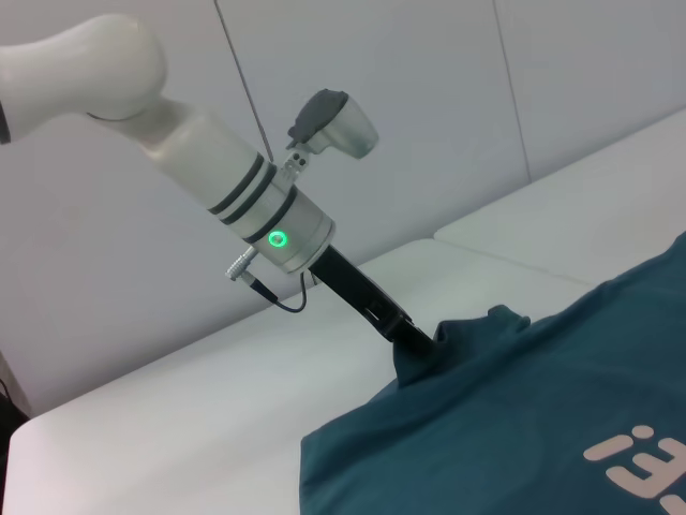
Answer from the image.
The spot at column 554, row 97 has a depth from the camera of 100.4 cm.
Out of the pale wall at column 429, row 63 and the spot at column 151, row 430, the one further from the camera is the pale wall at column 429, row 63.
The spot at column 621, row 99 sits 105.3 cm from the camera.
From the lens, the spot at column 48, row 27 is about 72.3 cm away.
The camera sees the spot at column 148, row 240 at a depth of 81.3 cm.
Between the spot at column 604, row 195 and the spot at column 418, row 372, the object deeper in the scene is the spot at column 604, row 195.
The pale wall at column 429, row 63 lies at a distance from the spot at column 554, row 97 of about 22.6 cm.
